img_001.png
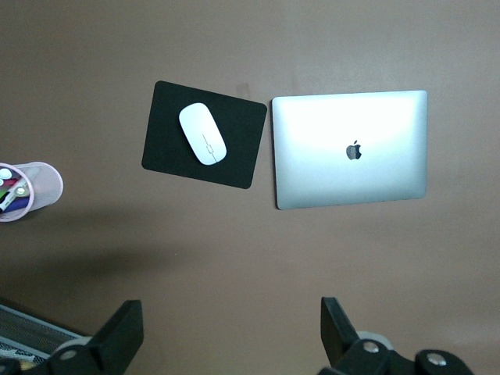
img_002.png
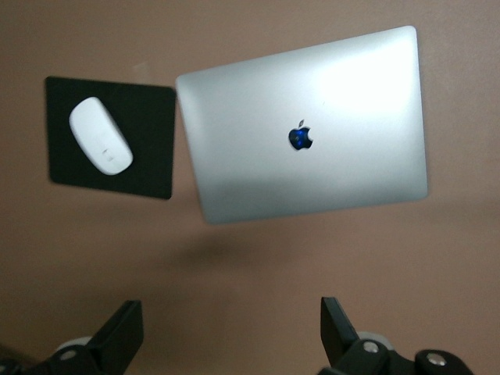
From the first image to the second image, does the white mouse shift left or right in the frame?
left
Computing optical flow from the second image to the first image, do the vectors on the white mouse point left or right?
right
